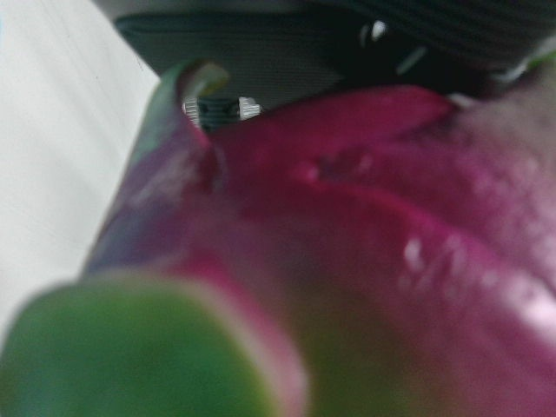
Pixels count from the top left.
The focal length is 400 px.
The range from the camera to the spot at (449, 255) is 7 cm.
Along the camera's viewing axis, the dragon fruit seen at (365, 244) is 7 cm out.
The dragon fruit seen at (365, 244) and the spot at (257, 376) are 3 cm apart.
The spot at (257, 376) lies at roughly 7 cm from the camera.
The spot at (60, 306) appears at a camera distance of 8 cm.
